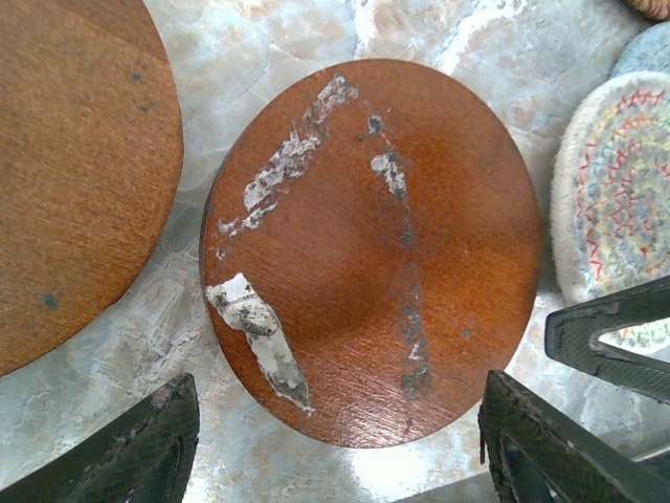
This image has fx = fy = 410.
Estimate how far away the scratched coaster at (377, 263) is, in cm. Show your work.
True size: about 10.6 cm
Opposite edges: (371, 60), (371, 447)
Size in the image = 447 - 60 = 387 px
Distance = focal length * true size / size in the image = 410 * 10.6 / 387 = 11.2 cm
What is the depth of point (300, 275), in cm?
10.4
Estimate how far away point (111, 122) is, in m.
0.09
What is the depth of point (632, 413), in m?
0.18
